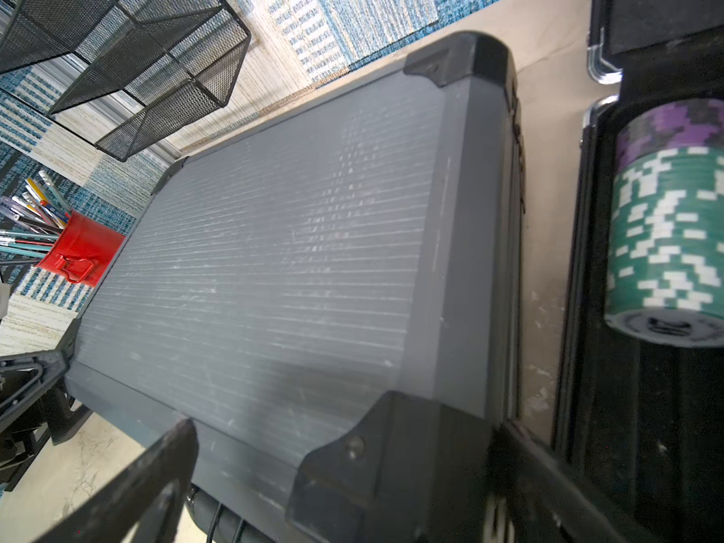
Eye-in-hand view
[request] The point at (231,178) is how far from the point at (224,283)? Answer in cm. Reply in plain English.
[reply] Close to 9.4 cm.
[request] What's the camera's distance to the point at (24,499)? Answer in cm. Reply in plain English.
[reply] It's about 39.0 cm away.
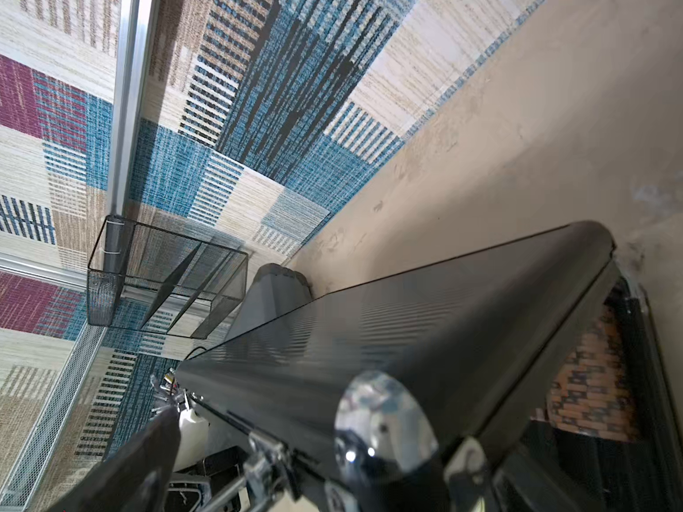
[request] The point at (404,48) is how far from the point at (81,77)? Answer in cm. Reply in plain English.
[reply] Close to 46.0 cm.
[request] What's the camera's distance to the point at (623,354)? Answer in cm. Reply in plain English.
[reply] It's about 18.5 cm away.
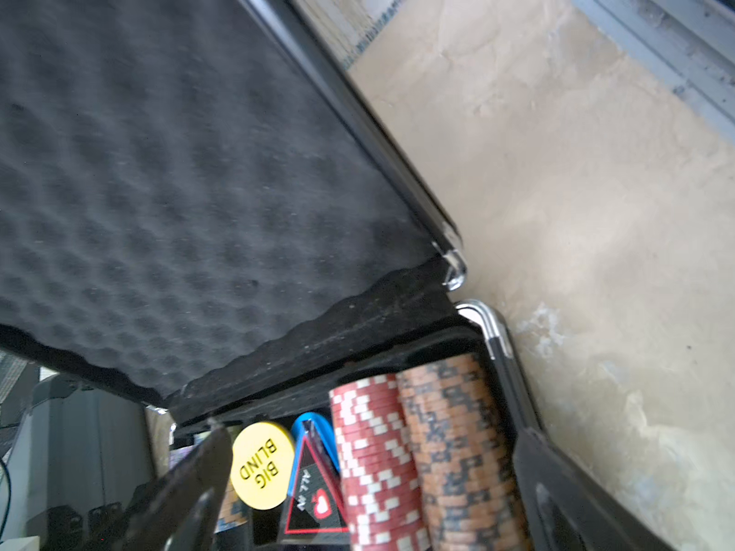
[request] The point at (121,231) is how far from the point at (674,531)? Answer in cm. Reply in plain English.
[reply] Close to 25.7 cm.
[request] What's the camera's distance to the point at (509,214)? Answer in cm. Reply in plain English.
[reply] It's about 16.7 cm away.
